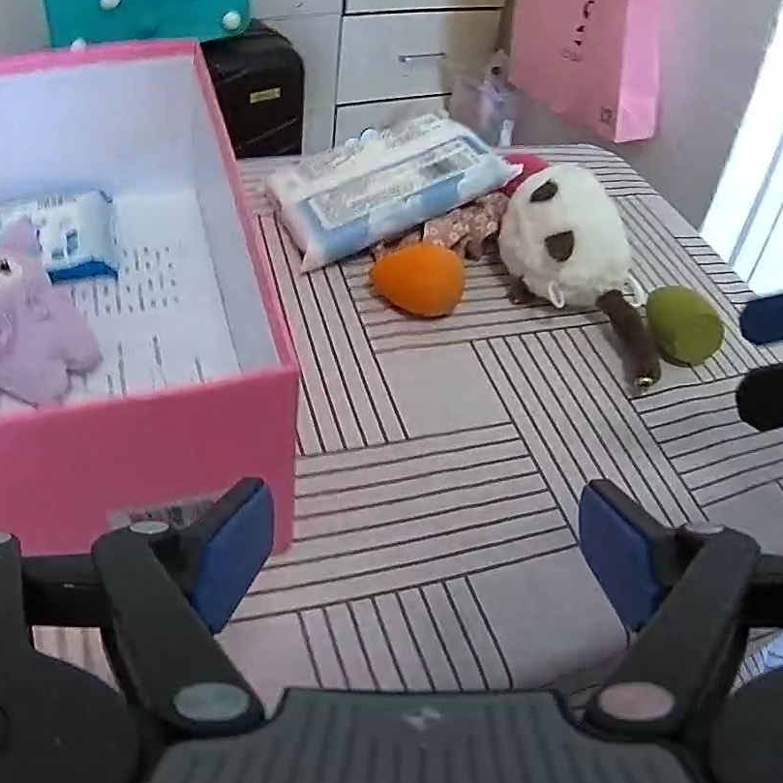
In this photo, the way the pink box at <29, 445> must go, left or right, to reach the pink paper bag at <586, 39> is right.
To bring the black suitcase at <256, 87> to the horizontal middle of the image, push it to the right.
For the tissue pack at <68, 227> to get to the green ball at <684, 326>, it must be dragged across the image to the right.
